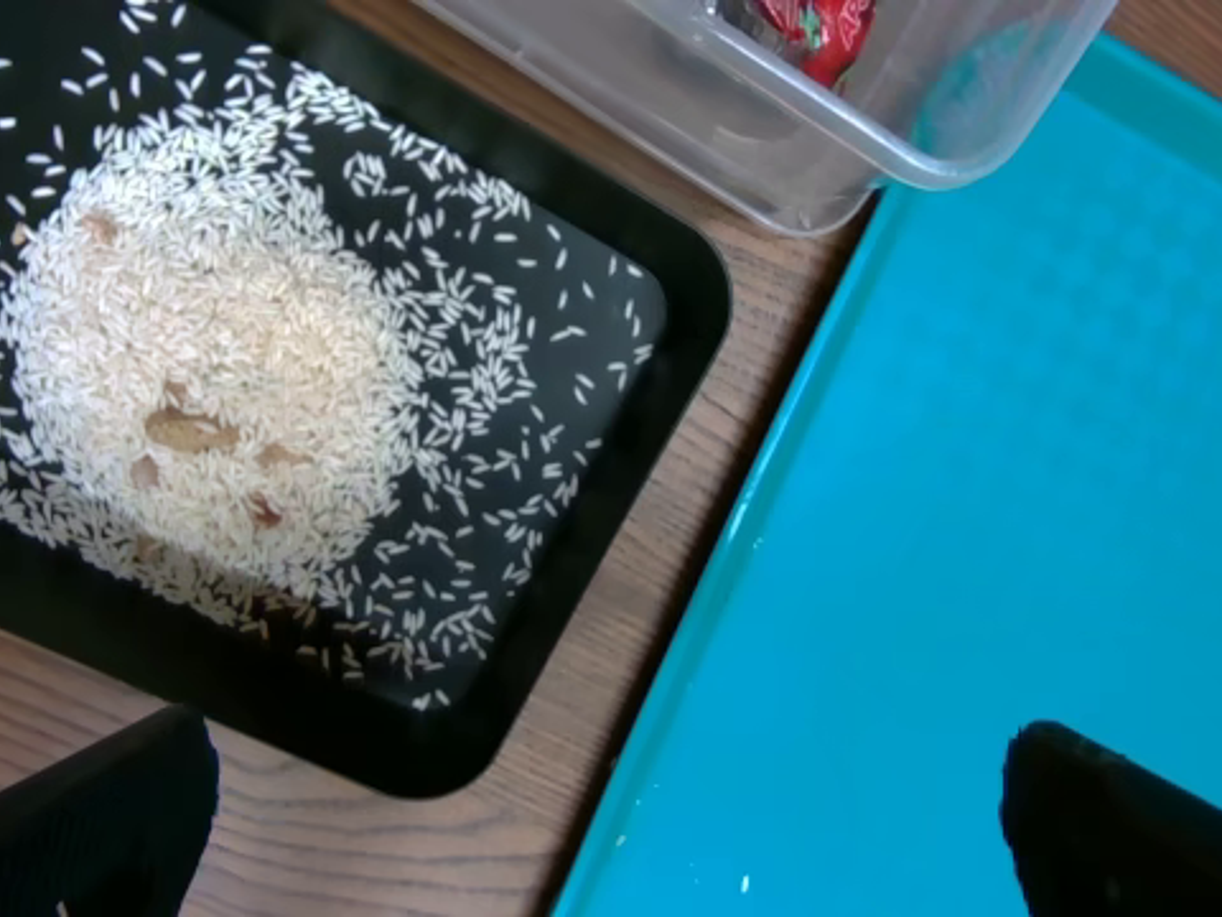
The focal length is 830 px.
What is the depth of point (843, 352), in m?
0.279
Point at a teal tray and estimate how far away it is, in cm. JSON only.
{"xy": [1078, 523], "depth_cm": 30.1}
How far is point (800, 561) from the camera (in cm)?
28.8
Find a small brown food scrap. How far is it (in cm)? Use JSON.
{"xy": [184, 431], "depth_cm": 25.2}
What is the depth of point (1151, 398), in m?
0.298
